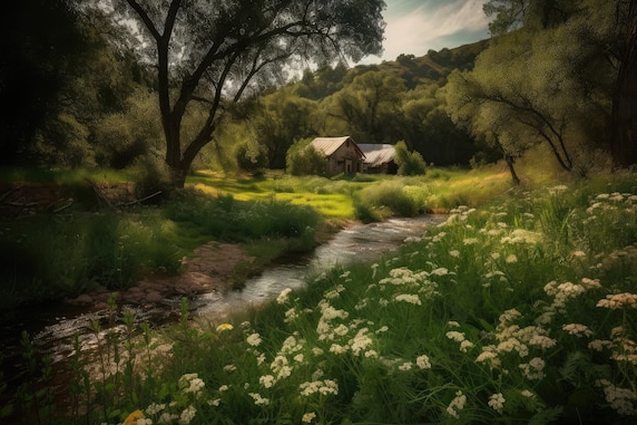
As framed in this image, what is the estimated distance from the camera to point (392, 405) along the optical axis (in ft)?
10.6

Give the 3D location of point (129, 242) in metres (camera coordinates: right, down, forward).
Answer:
(-5.67, 0.91, 11.11)

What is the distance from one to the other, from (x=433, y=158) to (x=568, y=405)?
7285 centimetres

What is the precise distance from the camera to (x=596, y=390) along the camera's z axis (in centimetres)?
272

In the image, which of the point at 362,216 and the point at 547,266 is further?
the point at 362,216

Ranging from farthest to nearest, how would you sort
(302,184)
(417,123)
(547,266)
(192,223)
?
(417,123) > (302,184) > (192,223) > (547,266)

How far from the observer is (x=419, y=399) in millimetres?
3143

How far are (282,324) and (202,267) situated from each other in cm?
662

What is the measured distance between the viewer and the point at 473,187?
29627 millimetres

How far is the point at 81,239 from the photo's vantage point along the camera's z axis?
10238 mm

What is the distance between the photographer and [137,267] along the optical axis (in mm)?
10467

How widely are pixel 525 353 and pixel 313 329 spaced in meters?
2.69

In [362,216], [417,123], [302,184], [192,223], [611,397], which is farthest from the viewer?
[417,123]

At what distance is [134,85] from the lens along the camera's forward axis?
85.5 feet

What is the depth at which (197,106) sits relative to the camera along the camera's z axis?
81.8 ft

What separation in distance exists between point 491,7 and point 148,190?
27.7 metres

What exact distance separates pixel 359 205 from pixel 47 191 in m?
16.6

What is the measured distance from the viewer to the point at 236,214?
17544 millimetres

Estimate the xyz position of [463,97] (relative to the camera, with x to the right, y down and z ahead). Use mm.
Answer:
(8446, -6650, 21030)

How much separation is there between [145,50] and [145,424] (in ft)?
74.9

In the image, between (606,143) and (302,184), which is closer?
(606,143)

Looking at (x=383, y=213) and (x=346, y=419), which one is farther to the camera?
(x=383, y=213)

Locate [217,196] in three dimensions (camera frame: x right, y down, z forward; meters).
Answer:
(-6.21, -0.96, 22.74)
